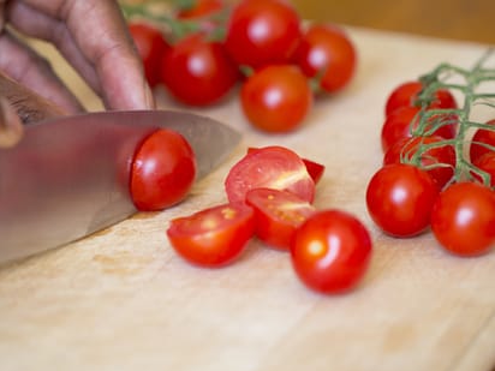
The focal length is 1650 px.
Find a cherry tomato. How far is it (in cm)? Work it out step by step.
Location: (213, 234)
Edges: (172, 245), (252, 223)
Size in the image = sqrt((252 - 172)**2 + (245 - 223)**2) = 83 px
True size ~ 2.8 cm
Depth = focal length * true size / size in the image = 1650 * 2.8 / 83 = 55.7 cm
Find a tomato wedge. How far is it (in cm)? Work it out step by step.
Location: (269, 174)
Edges: (227, 175), (308, 173)
Size in the image = sqrt((308 - 227)**2 + (175 - 173)**2) = 81 px
True size ~ 2.9 cm
Depth = focal length * true size / size in the image = 1650 * 2.9 / 81 = 59.1 cm
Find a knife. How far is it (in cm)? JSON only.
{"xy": [73, 180], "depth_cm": 56.9}
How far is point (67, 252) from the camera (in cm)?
57.1
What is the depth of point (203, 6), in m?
0.76
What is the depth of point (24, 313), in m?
0.54
